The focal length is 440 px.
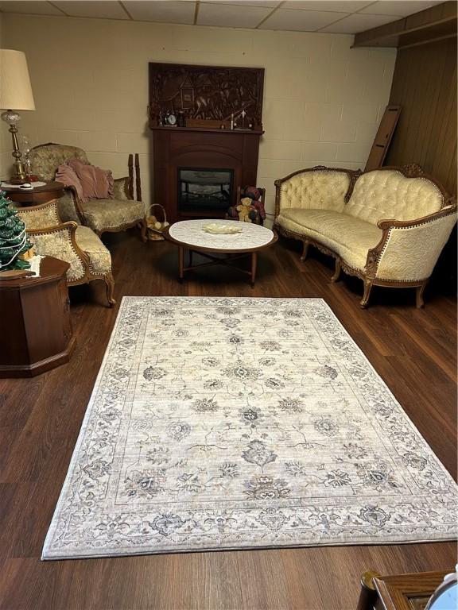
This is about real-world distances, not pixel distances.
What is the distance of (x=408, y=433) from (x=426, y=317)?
1.60m

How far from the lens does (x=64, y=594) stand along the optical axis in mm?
1404

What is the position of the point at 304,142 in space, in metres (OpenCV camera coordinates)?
(0.90, -1.96, 5.31)

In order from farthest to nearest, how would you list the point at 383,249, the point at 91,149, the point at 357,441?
the point at 91,149, the point at 383,249, the point at 357,441

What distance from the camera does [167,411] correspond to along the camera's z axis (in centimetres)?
223

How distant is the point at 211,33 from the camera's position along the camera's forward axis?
4793mm

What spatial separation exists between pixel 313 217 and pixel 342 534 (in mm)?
3424

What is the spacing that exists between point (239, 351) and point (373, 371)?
826mm

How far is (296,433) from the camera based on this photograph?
2.13 metres

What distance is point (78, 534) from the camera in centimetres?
158

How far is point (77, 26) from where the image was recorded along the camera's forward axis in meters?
4.64

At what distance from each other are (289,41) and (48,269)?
3989 mm

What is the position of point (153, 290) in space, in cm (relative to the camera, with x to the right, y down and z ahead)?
(-64, -12, 372)

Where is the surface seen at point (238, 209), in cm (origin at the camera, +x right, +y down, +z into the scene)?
(10, -104, 480)

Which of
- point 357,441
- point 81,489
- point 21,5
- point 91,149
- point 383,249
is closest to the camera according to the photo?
point 81,489

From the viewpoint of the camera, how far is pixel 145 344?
2.85 metres

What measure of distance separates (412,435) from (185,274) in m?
2.50

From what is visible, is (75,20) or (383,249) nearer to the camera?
(383,249)

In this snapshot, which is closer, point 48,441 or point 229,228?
point 48,441

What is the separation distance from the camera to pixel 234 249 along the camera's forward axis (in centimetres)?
352

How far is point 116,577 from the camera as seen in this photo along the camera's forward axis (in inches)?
57.6

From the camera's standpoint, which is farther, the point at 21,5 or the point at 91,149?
the point at 91,149

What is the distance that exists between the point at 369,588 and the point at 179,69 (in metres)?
5.14
